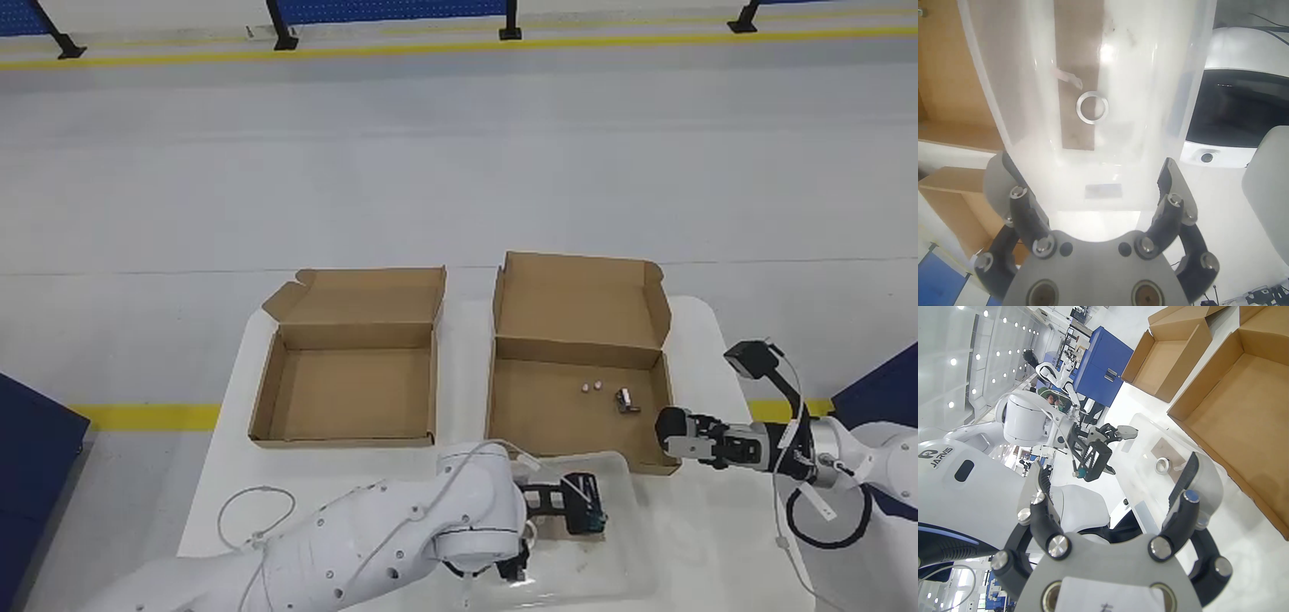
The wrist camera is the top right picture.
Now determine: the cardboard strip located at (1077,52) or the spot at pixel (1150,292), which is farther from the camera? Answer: Probably the cardboard strip located at (1077,52).
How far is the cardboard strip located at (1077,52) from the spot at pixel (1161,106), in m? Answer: Somewhere around 0.146m.
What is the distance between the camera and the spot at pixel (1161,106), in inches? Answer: Close to 8.4in.
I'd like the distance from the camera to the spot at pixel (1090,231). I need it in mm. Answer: Looks like 397mm.
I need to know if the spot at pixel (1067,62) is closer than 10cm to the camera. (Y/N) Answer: N.
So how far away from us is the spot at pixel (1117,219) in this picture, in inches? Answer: I'd estimate 14.1in.
